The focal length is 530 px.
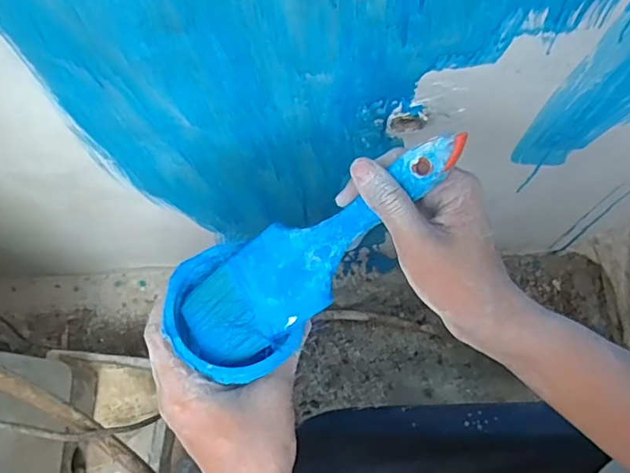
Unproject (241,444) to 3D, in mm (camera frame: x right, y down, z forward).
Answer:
(-43, 122, 313)

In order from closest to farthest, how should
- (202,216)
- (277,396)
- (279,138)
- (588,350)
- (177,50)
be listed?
(588,350) < (277,396) < (177,50) < (279,138) < (202,216)

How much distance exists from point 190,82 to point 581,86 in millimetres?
326

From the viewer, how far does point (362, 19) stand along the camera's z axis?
36.4 cm

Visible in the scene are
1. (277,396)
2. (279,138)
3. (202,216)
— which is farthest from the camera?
(202,216)

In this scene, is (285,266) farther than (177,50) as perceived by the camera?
No

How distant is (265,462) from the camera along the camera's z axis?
311mm

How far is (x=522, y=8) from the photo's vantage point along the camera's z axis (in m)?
0.355

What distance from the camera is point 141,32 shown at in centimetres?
37.3

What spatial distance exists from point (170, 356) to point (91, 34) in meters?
0.227

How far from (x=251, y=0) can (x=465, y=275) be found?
22.1 cm

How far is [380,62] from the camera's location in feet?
1.335

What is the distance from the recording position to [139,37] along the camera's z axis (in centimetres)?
37.7

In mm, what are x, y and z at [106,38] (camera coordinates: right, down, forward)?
(-146, -139, 378)

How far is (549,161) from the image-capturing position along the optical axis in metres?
0.574

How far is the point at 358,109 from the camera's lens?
0.471m

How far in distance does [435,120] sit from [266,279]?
246 mm

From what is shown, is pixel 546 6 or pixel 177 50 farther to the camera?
pixel 177 50

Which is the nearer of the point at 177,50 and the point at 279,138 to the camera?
the point at 177,50

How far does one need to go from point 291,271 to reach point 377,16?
0.184m

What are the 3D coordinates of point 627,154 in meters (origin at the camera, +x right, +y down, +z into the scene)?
(0.351, -0.092, 0.583)

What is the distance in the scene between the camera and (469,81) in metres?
0.432

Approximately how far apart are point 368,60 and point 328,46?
0.036 metres
